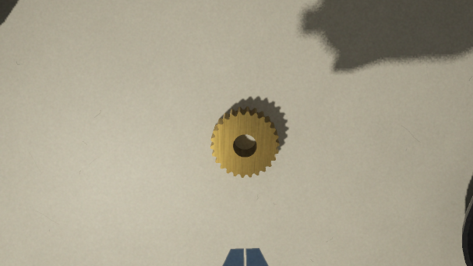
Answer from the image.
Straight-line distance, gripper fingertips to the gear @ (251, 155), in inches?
3.8
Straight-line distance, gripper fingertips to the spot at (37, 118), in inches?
6.5
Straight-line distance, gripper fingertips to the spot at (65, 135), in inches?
6.1
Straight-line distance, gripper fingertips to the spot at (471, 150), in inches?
7.0
